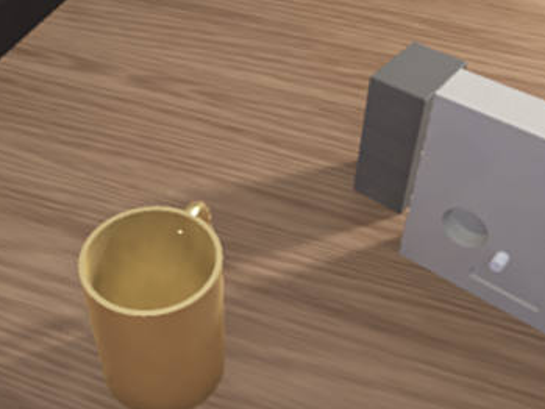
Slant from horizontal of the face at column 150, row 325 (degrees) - 90°
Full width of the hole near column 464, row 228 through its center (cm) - 3.1 cm
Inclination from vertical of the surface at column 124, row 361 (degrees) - 0°
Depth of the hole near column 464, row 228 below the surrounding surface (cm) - 1.5 cm
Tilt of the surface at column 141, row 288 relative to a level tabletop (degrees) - 90°
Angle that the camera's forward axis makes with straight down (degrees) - 45°
